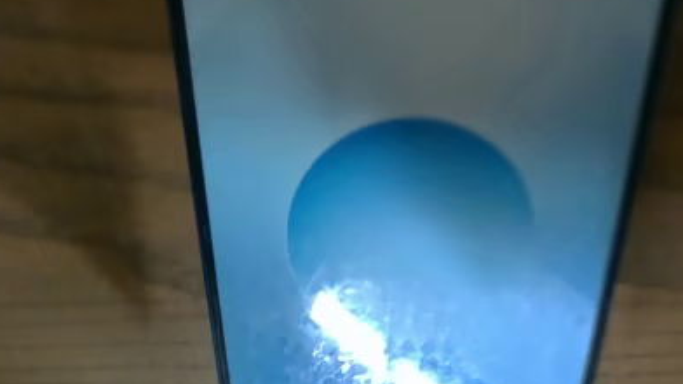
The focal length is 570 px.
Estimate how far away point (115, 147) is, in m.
0.101
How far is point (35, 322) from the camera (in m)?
0.117
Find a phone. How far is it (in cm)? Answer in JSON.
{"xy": [415, 82], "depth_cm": 9.1}
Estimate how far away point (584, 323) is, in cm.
11.1
